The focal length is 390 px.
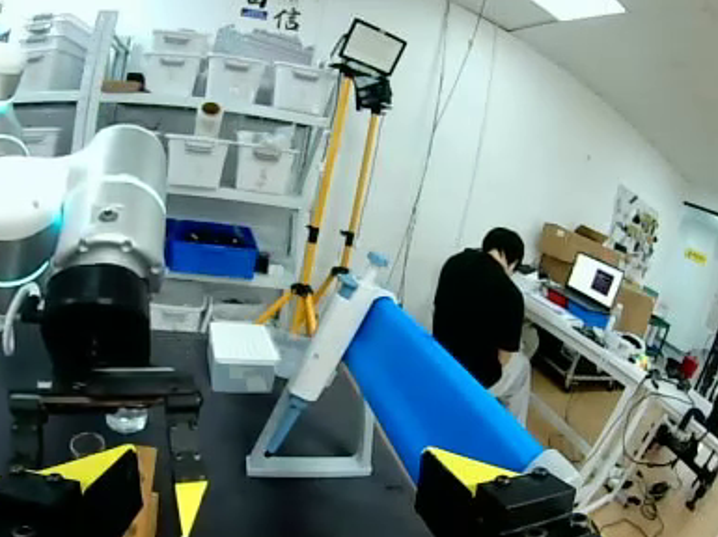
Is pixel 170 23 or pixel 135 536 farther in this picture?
pixel 170 23

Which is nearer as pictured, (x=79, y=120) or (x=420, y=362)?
(x=420, y=362)

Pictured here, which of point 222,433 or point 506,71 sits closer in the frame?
point 222,433

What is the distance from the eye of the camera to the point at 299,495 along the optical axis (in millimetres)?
409

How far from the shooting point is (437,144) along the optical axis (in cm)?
263.8

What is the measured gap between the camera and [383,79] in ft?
5.949

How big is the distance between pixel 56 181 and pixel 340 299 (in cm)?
28.2

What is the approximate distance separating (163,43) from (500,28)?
2.463 metres

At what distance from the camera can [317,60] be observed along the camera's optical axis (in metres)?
2.211

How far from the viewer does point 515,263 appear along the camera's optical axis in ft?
5.400

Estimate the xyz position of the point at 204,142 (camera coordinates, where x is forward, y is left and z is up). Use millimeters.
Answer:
(1561, 646, 566)

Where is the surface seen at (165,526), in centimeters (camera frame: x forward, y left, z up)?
(30.3, 19.0, -26.5)

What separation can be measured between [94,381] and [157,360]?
0.450 m

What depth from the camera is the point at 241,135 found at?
1.679 m

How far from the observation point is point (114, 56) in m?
1.655

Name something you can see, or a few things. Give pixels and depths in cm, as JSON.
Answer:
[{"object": "white box", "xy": [241, 355], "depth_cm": 58.1}, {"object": "white pipette", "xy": [321, 344], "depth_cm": 33.2}, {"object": "blue stand", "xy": [424, 388], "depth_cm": 23.9}]

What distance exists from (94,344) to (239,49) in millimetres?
2331

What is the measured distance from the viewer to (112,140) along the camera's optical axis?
323 millimetres
